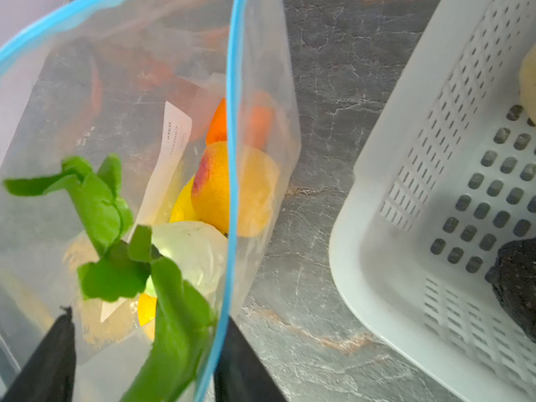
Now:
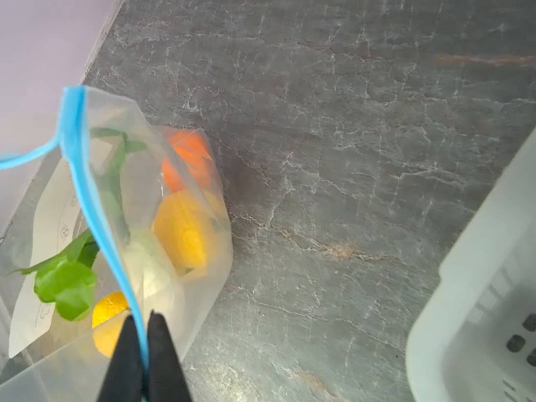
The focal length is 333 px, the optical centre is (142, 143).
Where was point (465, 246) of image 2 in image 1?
[373, 145]
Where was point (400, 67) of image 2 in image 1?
[330, 12]
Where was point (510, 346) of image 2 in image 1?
[433, 249]
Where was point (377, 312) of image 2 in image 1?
[321, 240]
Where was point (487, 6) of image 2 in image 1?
out of view
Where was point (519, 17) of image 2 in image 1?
out of view
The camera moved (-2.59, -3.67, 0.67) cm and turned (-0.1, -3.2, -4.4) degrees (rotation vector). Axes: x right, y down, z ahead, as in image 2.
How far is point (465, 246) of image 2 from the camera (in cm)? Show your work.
Match in image 1: (373, 145)
Lens distortion: small, but non-square pixels can throw off triangulation
Depth by eye ≈ 16.2 cm
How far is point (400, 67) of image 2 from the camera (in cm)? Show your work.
Match in image 1: (330, 12)
Lens distortion: small, but non-square pixels can throw off triangulation
Depth by eye ≈ 28.5 cm
